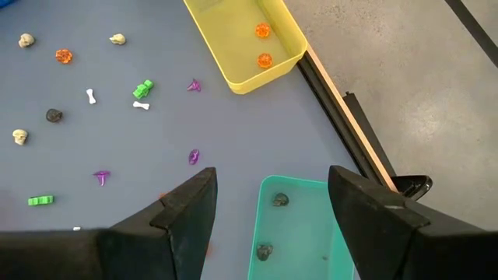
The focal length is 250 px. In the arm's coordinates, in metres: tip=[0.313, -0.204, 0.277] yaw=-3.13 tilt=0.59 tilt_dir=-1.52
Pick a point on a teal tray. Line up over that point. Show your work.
Teal tray: at (303, 229)
Where the gripper would land: (259, 194)
Gap right in the picture ≈ 0.063 m
Gap up in the picture ≈ -0.049 m
Picture right, in the arm's axes = (cos(yaw), sin(yaw)) = (cos(-3.13), sin(-3.13)) = (-1.000, -0.012)
Picture up, in the arm's axes = (-sin(yaw), cos(yaw)) = (0.012, -1.000)
Move = gap right * picture right + gap up * picture up = 0.063 * (-1.000, -0.012) + (-0.049) * (0.012, -1.000) = (-0.064, 0.048) m
New position = tip + move = (0.313, -0.204) + (-0.064, 0.048) = (0.249, -0.156) m
Length of the move = sqrt((-0.064)^2 + 0.048^2) = 0.080 m
Lined up before moving (within 0.02 m)? 0.080 >= 0.02, so no
